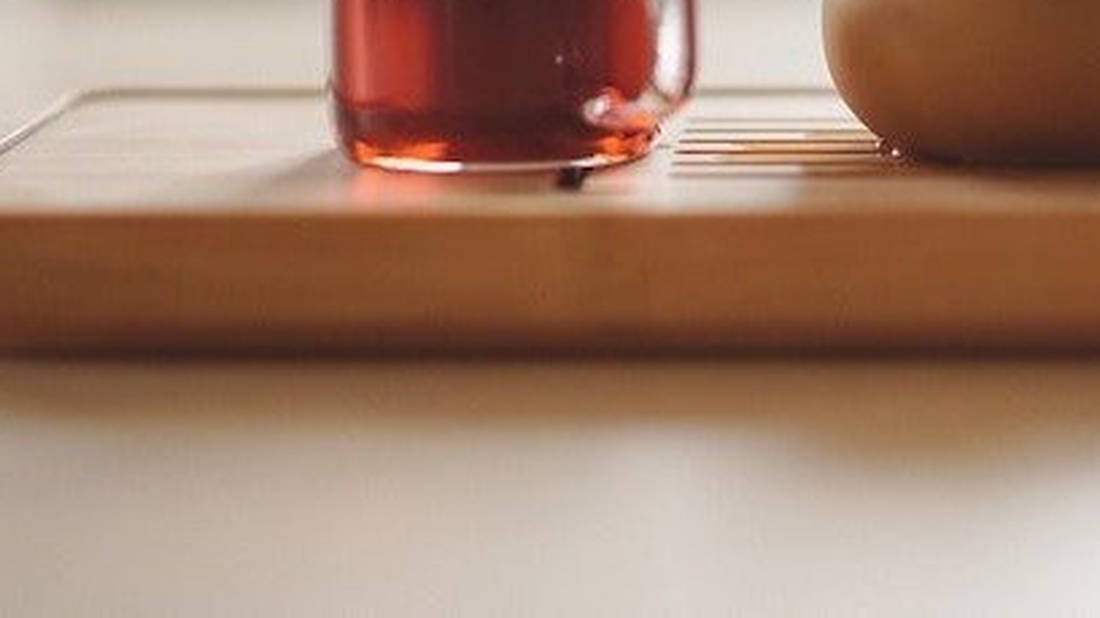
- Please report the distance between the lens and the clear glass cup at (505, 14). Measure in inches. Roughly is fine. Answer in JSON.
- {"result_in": 31}
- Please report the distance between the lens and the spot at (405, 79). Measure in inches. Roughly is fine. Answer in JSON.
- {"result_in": 31}
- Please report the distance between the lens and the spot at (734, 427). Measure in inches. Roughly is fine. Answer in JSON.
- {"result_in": 27}
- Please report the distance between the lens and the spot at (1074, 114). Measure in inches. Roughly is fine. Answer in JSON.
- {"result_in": 30}
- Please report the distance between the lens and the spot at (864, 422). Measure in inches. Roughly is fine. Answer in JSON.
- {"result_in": 27}
